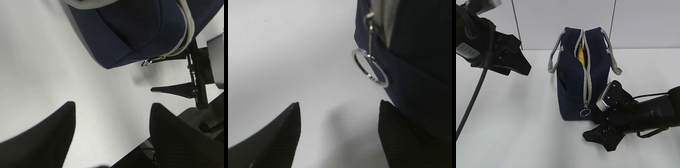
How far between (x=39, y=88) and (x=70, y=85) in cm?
5.3

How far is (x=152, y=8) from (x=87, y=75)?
0.607 ft

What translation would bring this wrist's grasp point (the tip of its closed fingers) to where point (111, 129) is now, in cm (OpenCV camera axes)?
(-0.4, 6.5, 21.4)

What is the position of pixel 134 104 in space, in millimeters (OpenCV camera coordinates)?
(46, 54, 353)

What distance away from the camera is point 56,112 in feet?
0.325

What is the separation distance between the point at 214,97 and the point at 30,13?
440 mm

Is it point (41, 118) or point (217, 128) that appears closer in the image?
point (41, 118)

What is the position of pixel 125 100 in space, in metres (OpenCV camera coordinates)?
(0.027, 0.044, 0.347)

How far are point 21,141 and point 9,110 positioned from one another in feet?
0.816

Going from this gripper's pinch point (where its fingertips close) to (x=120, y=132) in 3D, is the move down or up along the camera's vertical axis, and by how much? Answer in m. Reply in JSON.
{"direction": "down", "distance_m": 0.071}

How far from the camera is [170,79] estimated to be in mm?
386

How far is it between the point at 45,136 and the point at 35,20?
28.1 cm

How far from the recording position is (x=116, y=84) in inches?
13.51

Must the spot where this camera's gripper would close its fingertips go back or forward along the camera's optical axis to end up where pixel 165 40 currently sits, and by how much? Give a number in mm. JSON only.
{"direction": "forward", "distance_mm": 84}

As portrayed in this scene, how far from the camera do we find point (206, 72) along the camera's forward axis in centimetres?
26.2

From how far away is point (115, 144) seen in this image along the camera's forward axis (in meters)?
0.334

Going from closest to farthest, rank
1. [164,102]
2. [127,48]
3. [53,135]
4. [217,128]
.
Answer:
[53,135] → [127,48] → [164,102] → [217,128]

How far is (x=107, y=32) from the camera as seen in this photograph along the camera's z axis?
24.8 centimetres

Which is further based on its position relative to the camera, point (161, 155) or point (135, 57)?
point (135, 57)

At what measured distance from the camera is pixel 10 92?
0.927 ft

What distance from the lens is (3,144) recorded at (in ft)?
0.217

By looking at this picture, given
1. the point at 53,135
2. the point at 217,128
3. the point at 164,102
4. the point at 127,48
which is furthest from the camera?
the point at 217,128

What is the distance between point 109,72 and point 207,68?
0.553 feet

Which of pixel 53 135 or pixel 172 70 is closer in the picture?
pixel 53 135

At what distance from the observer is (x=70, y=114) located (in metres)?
0.106

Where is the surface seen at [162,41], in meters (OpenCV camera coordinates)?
(0.060, -0.043, 0.205)

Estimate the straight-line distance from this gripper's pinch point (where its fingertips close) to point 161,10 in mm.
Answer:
126
